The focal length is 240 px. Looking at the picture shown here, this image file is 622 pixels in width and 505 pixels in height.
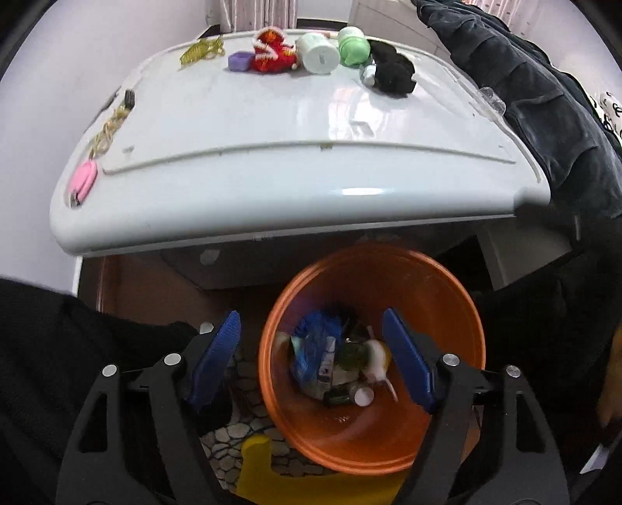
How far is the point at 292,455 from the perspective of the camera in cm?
34.3

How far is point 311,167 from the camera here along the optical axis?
170mm

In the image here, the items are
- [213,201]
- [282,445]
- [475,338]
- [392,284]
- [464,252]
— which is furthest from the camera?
[464,252]

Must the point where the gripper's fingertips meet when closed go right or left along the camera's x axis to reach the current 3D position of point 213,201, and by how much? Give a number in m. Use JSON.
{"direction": "left", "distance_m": 0.066}

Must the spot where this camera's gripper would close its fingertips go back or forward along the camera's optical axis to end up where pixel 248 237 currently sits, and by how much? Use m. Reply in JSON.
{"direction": "forward", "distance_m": 0.028}

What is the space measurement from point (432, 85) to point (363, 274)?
326 mm

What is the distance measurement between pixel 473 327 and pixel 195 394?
27.0cm

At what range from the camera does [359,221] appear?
167mm

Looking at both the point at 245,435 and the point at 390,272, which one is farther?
the point at 245,435

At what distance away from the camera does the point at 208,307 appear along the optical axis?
1.562ft

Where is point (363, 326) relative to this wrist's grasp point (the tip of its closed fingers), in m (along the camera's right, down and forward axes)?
(0.096, 0.105, 0.299)

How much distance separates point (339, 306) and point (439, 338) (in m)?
0.184

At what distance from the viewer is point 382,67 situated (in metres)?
0.225

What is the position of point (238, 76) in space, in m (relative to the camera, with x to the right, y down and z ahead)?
(-0.092, -0.220, 0.229)

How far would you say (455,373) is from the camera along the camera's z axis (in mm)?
62

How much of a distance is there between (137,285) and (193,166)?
49.3 centimetres

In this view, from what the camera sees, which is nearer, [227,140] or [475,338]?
[227,140]

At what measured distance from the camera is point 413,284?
278 millimetres

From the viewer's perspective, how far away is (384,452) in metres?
0.193

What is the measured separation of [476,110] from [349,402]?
0.546 m

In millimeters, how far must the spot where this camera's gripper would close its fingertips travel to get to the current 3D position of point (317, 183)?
90

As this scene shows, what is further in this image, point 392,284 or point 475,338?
point 392,284

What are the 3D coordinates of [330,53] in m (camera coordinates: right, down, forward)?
(0.021, -0.243, 0.216)

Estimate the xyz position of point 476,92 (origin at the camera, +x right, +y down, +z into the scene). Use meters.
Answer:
(0.321, -0.313, 0.304)

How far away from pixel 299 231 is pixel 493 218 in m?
0.201

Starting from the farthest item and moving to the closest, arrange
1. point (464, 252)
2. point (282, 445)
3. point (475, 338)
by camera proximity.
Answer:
point (464, 252) → point (282, 445) → point (475, 338)

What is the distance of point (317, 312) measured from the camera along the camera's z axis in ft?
1.294
